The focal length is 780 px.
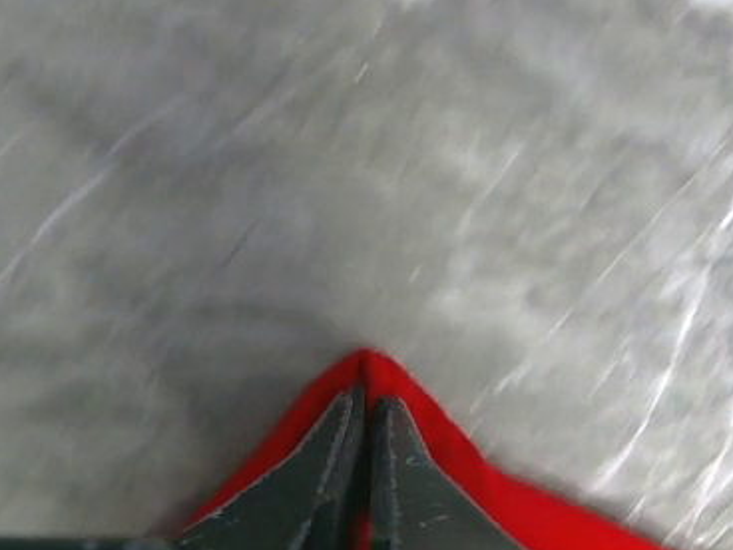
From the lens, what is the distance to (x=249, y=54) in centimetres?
12.6

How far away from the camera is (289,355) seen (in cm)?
14.6

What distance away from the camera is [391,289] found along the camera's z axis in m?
0.15

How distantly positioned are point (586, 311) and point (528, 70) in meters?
0.06

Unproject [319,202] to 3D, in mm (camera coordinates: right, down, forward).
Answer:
(-8, -13, 139)

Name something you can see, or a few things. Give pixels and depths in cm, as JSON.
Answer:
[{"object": "red cloth", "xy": [586, 535], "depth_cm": 19.5}]

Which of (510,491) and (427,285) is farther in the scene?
(510,491)

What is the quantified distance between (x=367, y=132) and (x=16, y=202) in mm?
57

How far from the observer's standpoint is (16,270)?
124mm

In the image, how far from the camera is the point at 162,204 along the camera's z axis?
5.06 inches

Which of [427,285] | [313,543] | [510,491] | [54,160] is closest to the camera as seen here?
[313,543]

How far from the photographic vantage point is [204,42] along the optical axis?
0.403 ft

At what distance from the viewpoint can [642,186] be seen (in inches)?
6.45

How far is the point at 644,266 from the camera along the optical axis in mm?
172

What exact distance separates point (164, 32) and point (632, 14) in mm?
87

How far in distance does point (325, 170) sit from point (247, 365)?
0.04 metres

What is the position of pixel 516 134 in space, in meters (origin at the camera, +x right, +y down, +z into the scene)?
(0.029, -0.027, 0.149)

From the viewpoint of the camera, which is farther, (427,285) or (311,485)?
(427,285)
